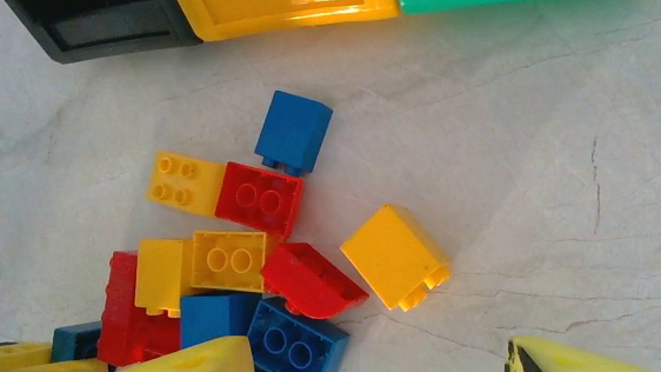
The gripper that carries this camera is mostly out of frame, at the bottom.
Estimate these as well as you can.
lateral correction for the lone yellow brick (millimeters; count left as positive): -9
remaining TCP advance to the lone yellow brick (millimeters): 108
